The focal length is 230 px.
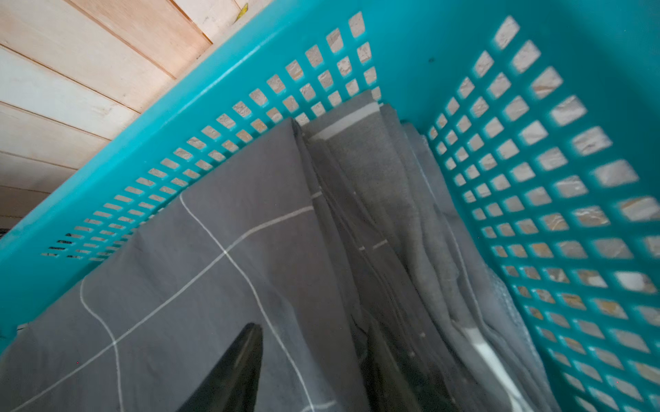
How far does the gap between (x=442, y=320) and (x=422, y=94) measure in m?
0.106

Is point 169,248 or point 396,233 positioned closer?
point 396,233

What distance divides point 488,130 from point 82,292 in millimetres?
250

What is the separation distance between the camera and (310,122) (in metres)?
0.130

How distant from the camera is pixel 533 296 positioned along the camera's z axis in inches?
4.52

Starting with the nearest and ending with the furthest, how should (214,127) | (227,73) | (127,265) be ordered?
1. (227,73)
2. (214,127)
3. (127,265)

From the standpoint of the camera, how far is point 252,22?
9.4cm

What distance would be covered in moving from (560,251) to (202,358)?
0.174 metres

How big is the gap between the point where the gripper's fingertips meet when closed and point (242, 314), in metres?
0.046

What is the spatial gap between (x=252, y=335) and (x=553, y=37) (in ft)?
0.413

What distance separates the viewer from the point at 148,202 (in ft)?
0.498

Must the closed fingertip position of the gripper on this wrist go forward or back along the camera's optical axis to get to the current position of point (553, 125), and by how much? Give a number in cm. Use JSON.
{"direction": "back", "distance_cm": 2.0}

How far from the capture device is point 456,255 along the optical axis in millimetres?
115

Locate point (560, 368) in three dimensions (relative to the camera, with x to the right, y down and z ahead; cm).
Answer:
(12.1, 7.7, 11.6)

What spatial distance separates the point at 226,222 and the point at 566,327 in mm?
167

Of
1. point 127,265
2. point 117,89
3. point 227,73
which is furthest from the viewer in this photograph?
point 117,89

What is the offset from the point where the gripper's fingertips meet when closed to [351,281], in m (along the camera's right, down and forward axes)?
(0.013, -0.020, 0.004)

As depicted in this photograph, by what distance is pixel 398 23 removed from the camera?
3.72 inches

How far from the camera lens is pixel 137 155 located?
11.7 centimetres

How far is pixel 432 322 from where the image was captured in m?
0.104

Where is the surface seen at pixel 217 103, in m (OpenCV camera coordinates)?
(-0.048, -0.044, 0.107)

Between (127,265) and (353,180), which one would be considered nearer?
(353,180)

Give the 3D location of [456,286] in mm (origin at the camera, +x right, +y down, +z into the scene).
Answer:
(63, 36, 106)

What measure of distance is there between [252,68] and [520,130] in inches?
4.31

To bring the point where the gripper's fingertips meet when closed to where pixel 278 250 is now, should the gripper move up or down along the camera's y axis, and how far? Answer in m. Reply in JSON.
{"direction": "up", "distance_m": 0.030}

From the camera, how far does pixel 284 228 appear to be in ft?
0.360

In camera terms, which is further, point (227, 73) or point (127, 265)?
point (127, 265)
